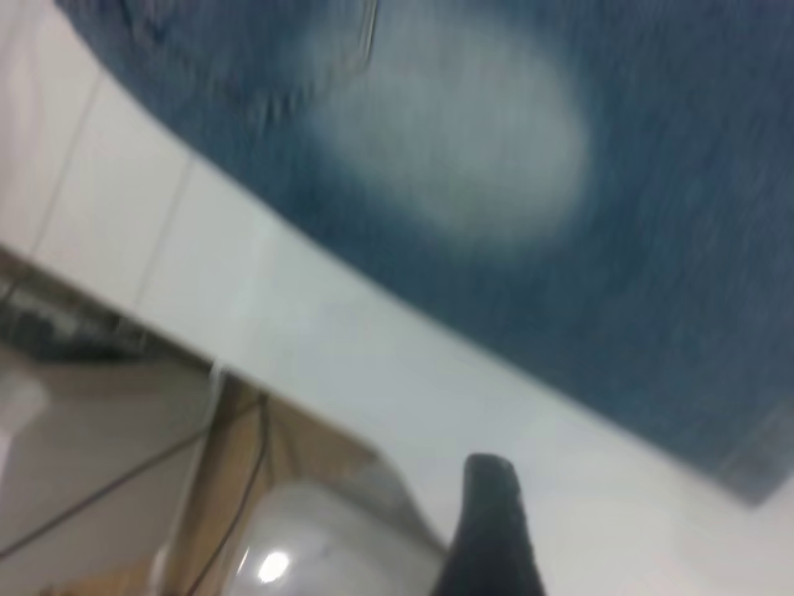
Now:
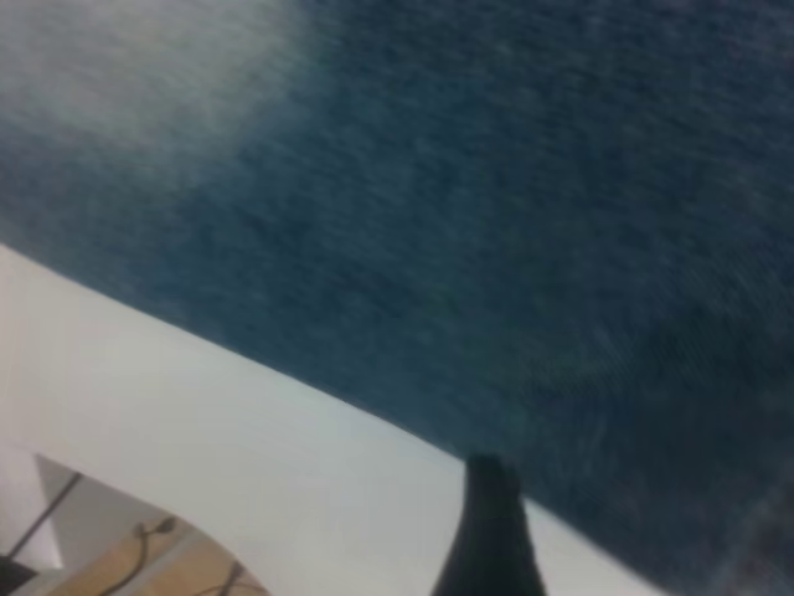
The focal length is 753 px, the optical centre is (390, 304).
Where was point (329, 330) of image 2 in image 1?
[530, 342]
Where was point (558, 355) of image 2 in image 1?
[665, 377]
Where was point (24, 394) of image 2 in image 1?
[274, 346]
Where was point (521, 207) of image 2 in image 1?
[667, 300]
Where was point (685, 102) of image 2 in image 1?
[759, 272]
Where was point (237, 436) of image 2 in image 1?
[434, 397]
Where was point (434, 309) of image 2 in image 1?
[601, 342]
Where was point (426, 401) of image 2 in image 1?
[577, 392]
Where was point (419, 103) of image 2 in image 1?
[631, 240]
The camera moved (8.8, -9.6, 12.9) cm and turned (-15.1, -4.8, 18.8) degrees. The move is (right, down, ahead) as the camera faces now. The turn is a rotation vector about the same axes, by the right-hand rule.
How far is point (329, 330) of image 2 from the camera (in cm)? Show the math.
Match in image 1: (530, 342)
Lens distortion: small
With the camera's turn undone = (530, 342) rotated by (15.1, 4.8, -18.8) degrees = (573, 82)
Disparity in y = 82 - 330 = -248 px
Pixels from centre = 82 - 304 = -222 px
Depth = (focal length * move down - pixels from centre * move ahead) / disparity = (753 * (-9.6) - (-222) * 12.9) / (-248) = (-7228.8 - (-2863.8)) / (-248) = -4365 / (-248) = 17.6 cm
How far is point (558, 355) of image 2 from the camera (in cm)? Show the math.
Match in image 1: (665, 377)
Lens distortion: small
With the camera's turn undone = (665, 377) rotated by (15.1, 4.8, -18.8) degrees = (722, 70)
Disparity in y = 70 - 355 = -285 px
Pixels from centre = 70 - 304 = -234 px
Depth = (focal length * move down - pixels from centre * move ahead) / disparity = (753 * (-9.6) - (-234) * 12.9) / (-285) = (-7228.8 - (-3018.6)) / (-285) = -4210.2 / (-285) = 14.8 cm
